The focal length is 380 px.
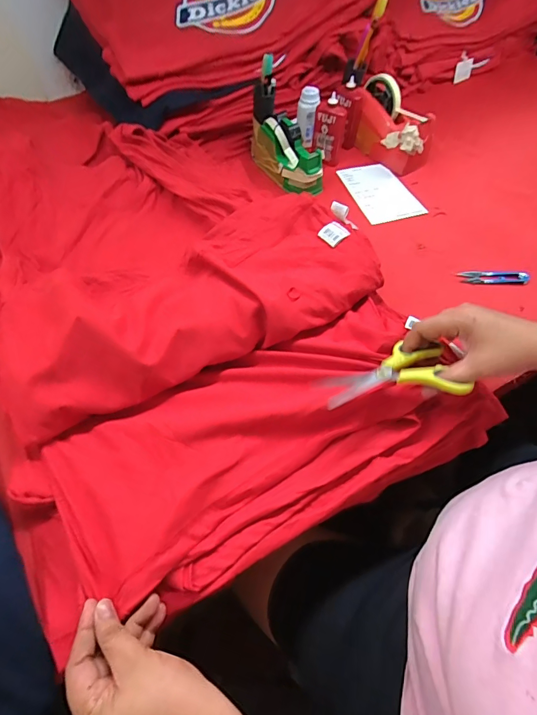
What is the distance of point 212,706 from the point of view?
11.58 inches

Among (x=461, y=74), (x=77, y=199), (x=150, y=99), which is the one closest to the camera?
(x=77, y=199)

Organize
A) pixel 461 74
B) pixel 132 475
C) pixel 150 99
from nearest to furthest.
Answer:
1. pixel 132 475
2. pixel 150 99
3. pixel 461 74

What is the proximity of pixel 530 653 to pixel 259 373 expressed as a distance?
0.333 meters

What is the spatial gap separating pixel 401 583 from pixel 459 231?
57.3 cm

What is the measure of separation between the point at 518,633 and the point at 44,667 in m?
0.370

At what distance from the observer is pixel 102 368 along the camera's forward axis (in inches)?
16.25

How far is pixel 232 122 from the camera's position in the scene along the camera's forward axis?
0.735m

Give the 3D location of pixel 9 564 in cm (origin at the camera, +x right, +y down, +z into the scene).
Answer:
(-24.9, 19.9, 36.8)

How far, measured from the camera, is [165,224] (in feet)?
1.985

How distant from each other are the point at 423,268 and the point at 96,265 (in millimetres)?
500

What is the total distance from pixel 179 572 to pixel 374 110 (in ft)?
2.657

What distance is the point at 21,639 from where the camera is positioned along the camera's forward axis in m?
0.332

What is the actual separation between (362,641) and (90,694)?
28.0 centimetres

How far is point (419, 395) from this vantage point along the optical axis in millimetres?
433

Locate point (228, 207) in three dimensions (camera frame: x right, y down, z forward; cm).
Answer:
(-6.4, -24.0, 61.0)

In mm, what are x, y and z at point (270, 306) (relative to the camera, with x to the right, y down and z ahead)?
(2, -62, 460)

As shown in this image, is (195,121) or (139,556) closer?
(139,556)

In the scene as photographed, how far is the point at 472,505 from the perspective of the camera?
386 mm

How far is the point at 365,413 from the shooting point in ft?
1.467

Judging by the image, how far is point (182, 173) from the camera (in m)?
0.648

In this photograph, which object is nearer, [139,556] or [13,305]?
[139,556]

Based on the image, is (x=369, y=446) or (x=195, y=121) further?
(x=195, y=121)
